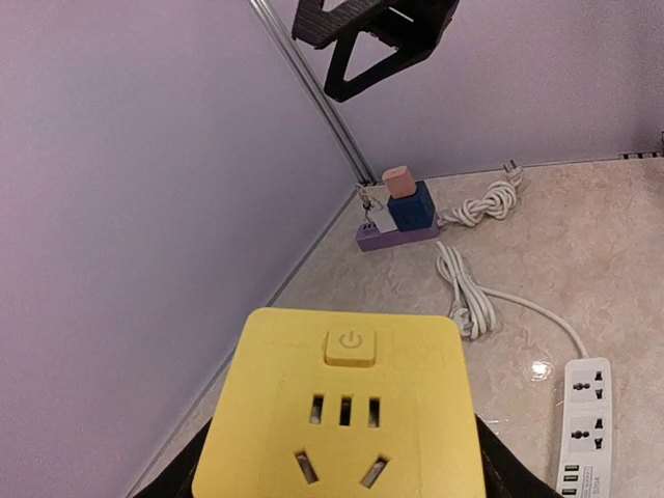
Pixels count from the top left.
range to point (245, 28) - 71.2 cm
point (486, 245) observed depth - 53.7 cm
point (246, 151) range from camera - 72.7 cm
